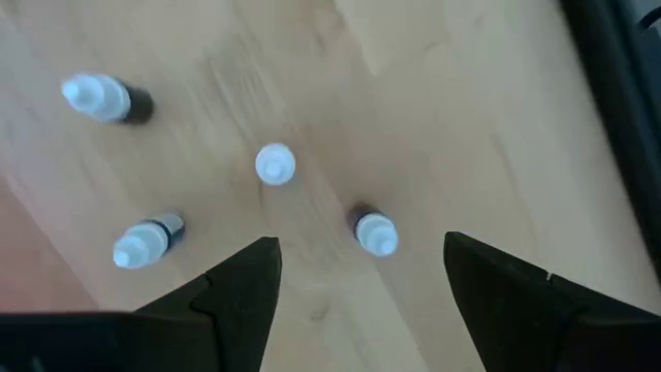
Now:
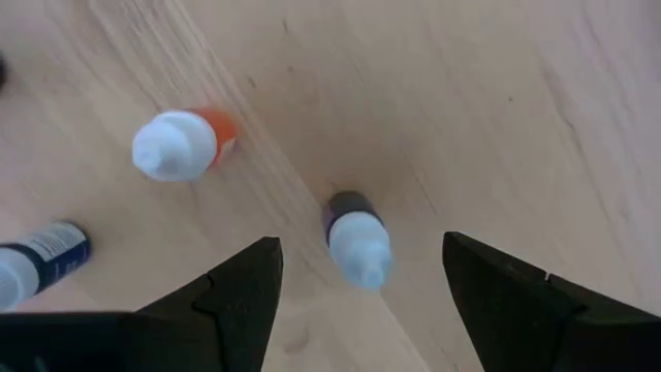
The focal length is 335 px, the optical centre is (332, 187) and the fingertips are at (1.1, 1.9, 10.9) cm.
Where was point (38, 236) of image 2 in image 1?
[162, 218]
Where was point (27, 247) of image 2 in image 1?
[160, 224]
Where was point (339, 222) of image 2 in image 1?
[362, 221]
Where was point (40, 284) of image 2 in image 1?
[166, 249]
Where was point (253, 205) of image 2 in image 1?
[300, 208]
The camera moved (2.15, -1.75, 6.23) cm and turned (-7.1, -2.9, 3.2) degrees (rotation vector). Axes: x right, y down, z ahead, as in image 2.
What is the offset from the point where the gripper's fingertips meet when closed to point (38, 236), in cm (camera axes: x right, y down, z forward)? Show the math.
Match in image 1: (162, 218)
Lens distortion: small
With the camera's turn undone = (162, 218) rotated by (7.1, 2.9, -3.2) degrees = (184, 185)
Parallax in x = 184 − 38 = 146 px
Pixels from centre = 184 − 332 = -148 px
Depth = (focal length × move right − pixels from centre × move ahead) / parallax = (335 × 2.15 − (-148) × 6.23) / 146 = (720.25 − (-922.04)) / 146 = 1642.29 / 146 = 11.2 cm
Right of the camera ≈ -10.0 cm
Down from the camera ≈ 1.7 cm
From the fingertips = (right, down, depth) − fingertips = (-10.0, 1.7, 11.2) − (1.1, 1.9, 10.9) = (-11.1, -0.2, 0.3) cm
Between the fingers? no
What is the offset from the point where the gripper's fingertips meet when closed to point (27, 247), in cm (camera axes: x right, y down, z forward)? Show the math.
Match in image 1: (160, 224)
Lens distortion: small
With the camera's turn undone = (160, 224) rotated by (7.1, 2.9, -3.2) degrees = (183, 191)
Parallax in x = 183 − 27 = 156 px
Pixels from centre = 183 − 332 = -149 px
Depth = (focal length × move right − pixels from centre × move ahead) / parallax = (335 × 2.15 − (-149) × 6.23) / 156 = (720.25 − (-928.27)) / 156 = 1648.52 / 156 = 10.6 cm
Right of the camera = (x − centre x) × depth / focal length = (27 − 332) × 10.6 / 335 = -9.7 cm
Down from the camera = (y − centre y) × depth / focal length = (247 − 187) × 10.6 / 335 = 1.9 cm
From the fingertips = (right, down, depth) − fingertips = (-9.7, 1.9, 10.6) − (1.1, 1.9, 10.9) = (-10.8, 0.0, -0.3) cm
Between the fingers? no
